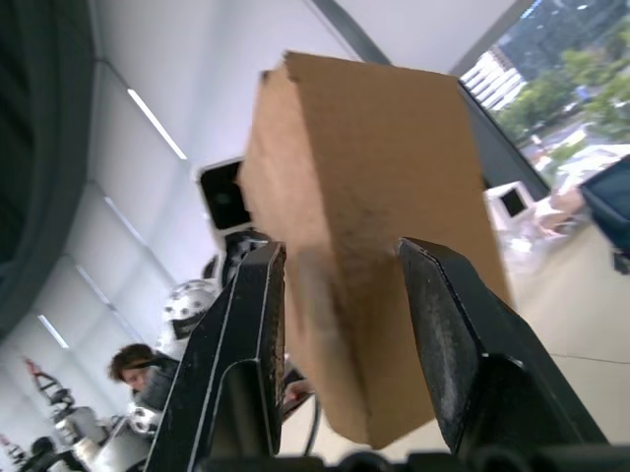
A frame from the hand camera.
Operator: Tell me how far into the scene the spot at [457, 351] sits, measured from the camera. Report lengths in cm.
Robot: 6.5 cm
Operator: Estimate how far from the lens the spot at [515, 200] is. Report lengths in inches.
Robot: 24.5 in
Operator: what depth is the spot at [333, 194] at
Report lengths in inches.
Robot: 3.7 in
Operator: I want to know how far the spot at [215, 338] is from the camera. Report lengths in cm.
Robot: 6.3 cm
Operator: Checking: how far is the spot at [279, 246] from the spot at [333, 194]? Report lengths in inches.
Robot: 0.9 in
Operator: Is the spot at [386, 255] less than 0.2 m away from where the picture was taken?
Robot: yes
